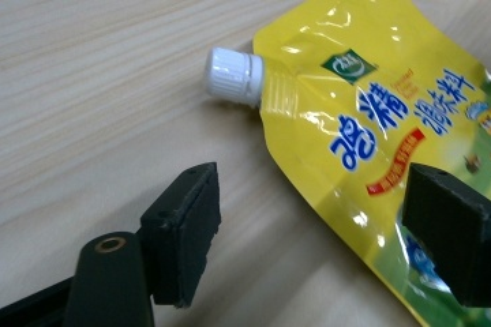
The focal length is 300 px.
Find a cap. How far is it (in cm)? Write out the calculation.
Location: (235, 68)
Endpoints: (206, 71), (262, 82)
Span in the image = √((262 − 206)² + (82 − 71)²) = 57 px
True span ≈ 2.4 cm
Depth = focal length × true span / span in the image = 300 × 2.4 / 57 = 12.6 cm
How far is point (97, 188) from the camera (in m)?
0.11
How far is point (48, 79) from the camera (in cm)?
12.6
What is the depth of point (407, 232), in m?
0.12
